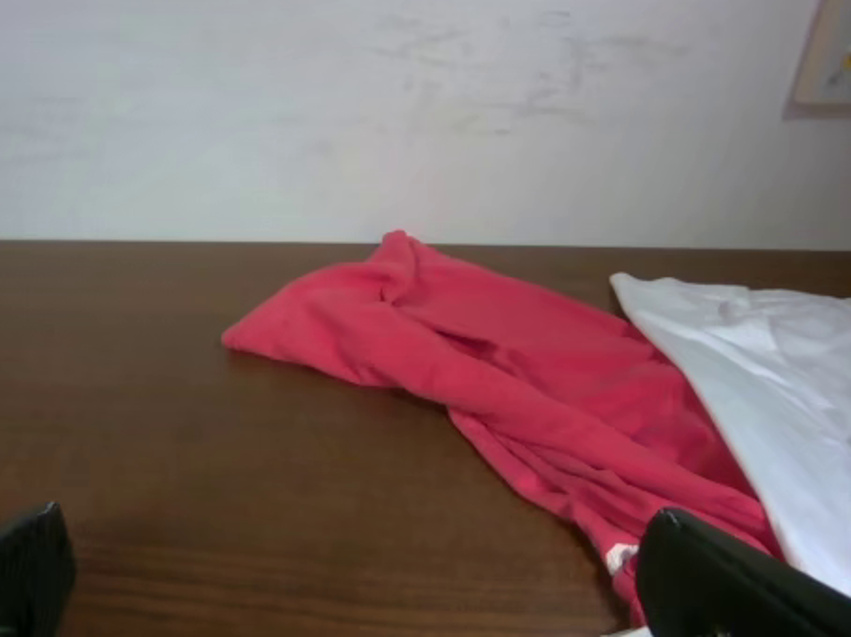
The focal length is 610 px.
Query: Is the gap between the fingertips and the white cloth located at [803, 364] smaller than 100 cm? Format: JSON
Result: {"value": true}
